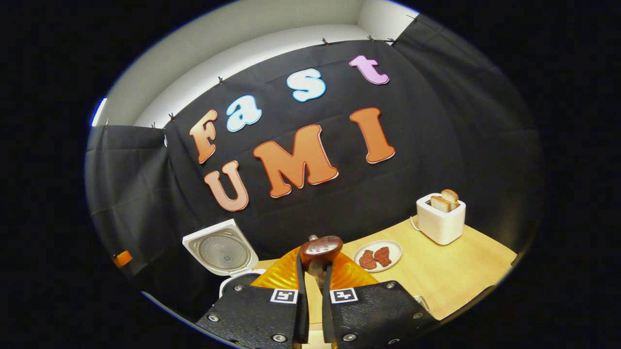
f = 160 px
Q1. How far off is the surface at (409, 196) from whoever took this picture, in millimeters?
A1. 707 mm.

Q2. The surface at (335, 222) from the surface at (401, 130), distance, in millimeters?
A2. Looks like 640 mm.

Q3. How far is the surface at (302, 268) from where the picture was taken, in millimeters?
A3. Estimated at 100 mm.

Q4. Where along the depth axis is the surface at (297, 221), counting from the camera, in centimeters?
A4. Depth: 79.3 cm.

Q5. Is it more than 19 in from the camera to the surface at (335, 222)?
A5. Yes

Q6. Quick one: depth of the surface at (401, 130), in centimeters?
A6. It's about 66.6 cm away.

